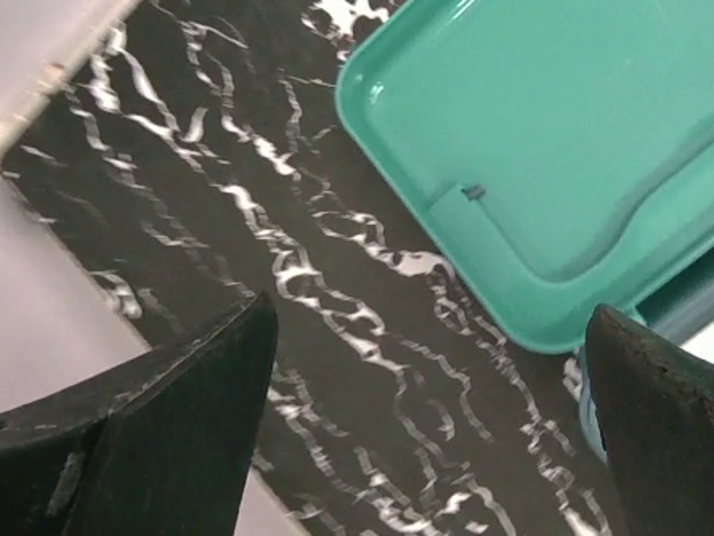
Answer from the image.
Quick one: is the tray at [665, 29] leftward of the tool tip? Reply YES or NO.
NO
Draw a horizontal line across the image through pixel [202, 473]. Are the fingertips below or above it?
Above
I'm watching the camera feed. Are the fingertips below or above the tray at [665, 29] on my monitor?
Below
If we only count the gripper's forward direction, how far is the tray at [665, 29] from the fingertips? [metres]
Approximately 0.152m
